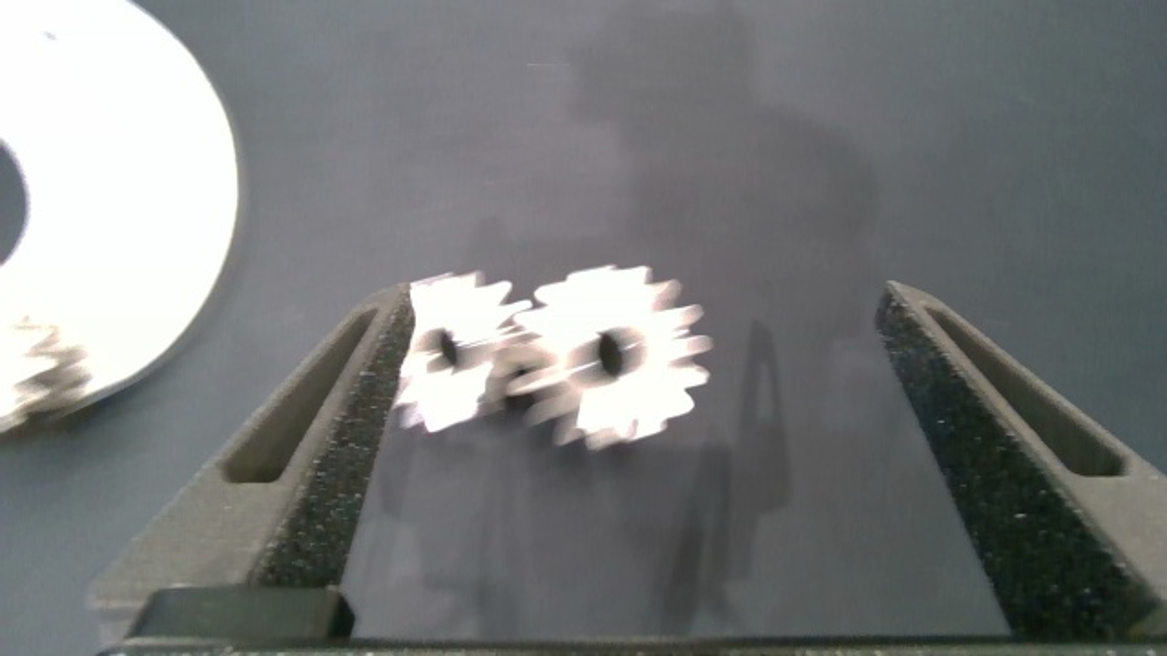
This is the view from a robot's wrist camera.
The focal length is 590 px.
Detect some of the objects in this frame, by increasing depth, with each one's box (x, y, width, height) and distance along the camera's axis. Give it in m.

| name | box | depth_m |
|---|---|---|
| white plastic gear | [396, 272, 135, 160] | 0.168 |
| white plastic gear | [507, 266, 204, 182] | 0.168 |
| white round plate | [0, 0, 239, 399] | 0.176 |

